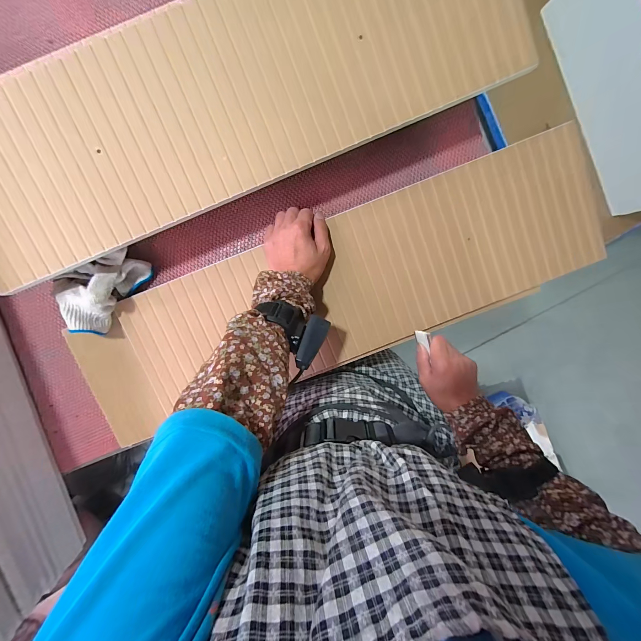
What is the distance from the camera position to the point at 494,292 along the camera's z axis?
0.460 meters

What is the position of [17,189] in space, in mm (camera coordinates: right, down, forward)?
(-382, -165, 358)

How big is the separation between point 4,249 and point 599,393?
201.9 cm

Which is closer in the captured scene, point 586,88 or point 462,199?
point 462,199

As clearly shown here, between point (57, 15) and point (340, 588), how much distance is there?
2.487 ft

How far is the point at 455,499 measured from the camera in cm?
24.0

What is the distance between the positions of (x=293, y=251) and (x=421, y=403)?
355 millimetres

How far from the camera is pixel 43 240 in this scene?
1.218 ft

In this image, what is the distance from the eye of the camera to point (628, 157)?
0.839m

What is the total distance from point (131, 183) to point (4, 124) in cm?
15.4

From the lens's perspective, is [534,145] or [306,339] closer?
[306,339]

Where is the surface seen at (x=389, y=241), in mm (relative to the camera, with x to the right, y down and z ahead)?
(109, -125, 449)

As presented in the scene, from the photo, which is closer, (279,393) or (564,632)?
(564,632)

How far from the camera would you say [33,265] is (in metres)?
0.373

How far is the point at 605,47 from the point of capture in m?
0.762

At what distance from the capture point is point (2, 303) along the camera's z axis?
463 mm

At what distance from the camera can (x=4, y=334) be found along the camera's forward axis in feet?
1.508

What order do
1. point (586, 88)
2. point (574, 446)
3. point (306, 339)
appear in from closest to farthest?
1. point (306, 339)
2. point (586, 88)
3. point (574, 446)

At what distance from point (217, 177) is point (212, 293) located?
6.66 inches

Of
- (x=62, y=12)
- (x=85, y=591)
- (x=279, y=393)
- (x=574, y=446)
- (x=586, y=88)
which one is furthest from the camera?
(x=574, y=446)

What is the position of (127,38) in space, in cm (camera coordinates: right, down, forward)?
(-23.0, -33.6, 33.8)

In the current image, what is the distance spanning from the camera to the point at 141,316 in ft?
1.475

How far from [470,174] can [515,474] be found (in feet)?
1.398
